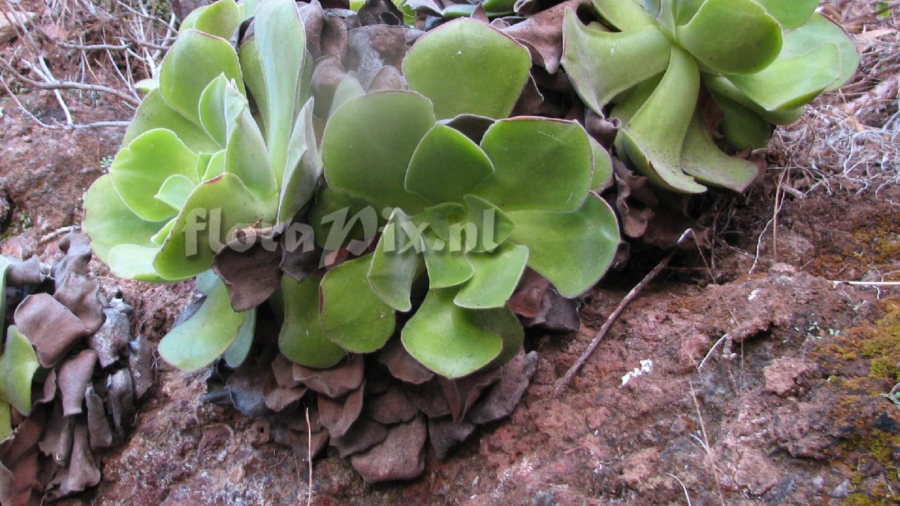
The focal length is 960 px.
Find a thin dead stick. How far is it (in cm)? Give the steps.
Location: (611, 320)
Edge pixels: (553, 393), (688, 229)
Size in the image = √((688 - 553)² + (393 - 229)²) = 212 px
Actual size ≈ 11.8 cm
Depth = focal length × actual size / size in the image = 960 × 11.8 / 212 = 53.4 cm
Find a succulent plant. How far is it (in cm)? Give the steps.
Location: (356, 219)
Edge pixels: (142, 103), (570, 326)
Size in the image = √((570 - 142)² + (326 - 103)²) = 483 px
Actual size ≈ 26.0 cm
Depth = focal length × actual size / size in the image = 960 × 26.0 / 483 = 51.7 cm
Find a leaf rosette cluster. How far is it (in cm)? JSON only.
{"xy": [1, 379], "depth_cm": 62.2}
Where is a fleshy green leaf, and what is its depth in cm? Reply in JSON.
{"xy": [276, 71], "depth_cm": 53.3}
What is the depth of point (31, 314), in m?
0.621
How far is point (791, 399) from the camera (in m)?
0.457
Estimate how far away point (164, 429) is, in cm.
62.4
